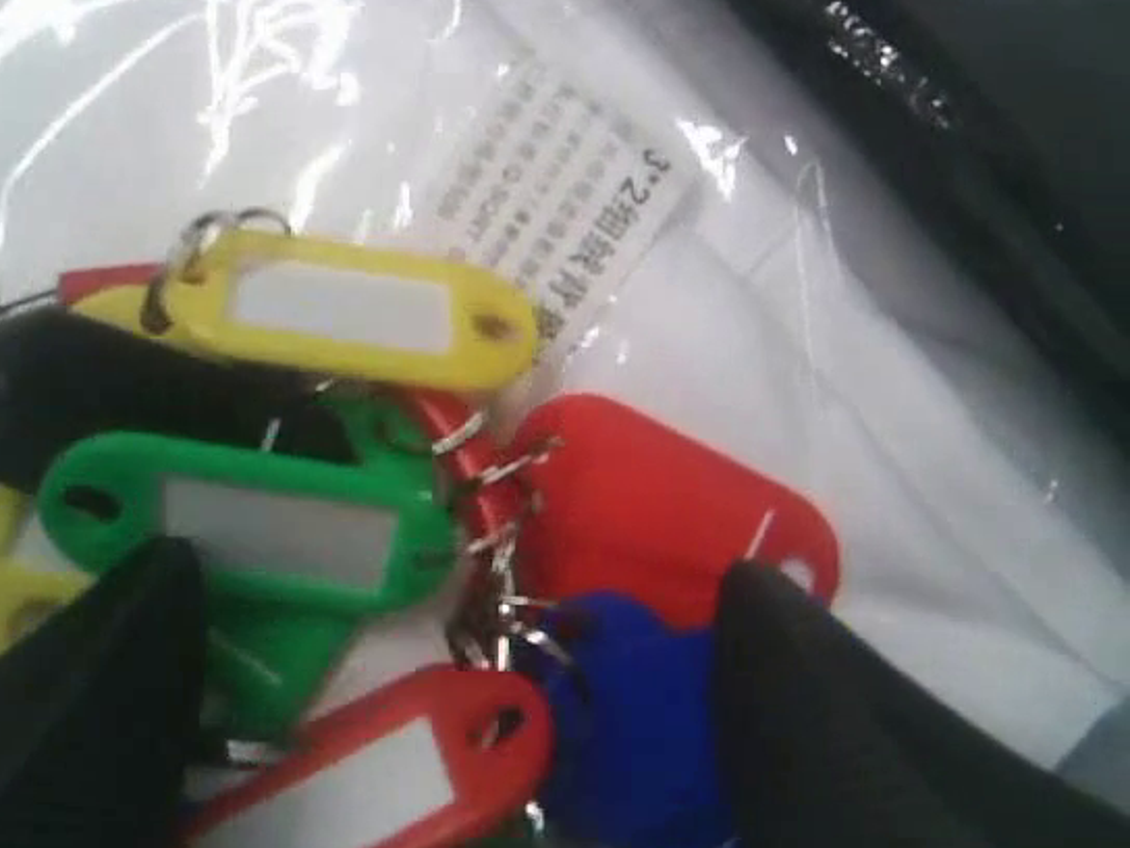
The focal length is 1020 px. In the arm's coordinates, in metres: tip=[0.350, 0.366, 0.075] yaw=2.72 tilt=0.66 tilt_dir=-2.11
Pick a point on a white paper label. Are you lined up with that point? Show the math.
White paper label: pixel (393, 784)
Spot straight below the gripper: (458, 629)
Error right in the picture ~ -0.007 m
Error up in the picture ~ -0.016 m
Picture right, in the arm's axes = (cos(yaw), sin(yaw)) = (cos(2.72), sin(2.72)) = (-0.912, 0.409)
Picture up, in the arm's axes = (-sin(yaw), cos(yaw)) = (-0.409, -0.912)
Move = error right * picture right + error up * picture up = -0.007 * (-0.912, 0.409) + (-0.016) * (-0.409, -0.912) = (0.013, 0.012) m
New position = tip + move = (0.350, 0.366) + (0.013, 0.012) = (0.363, 0.378) m
Distance to move = sqrt(0.013**2 + 0.012**2) = 0.018 m
Lined up (within 0.02 m)? 0.018 < 0.02, so yes
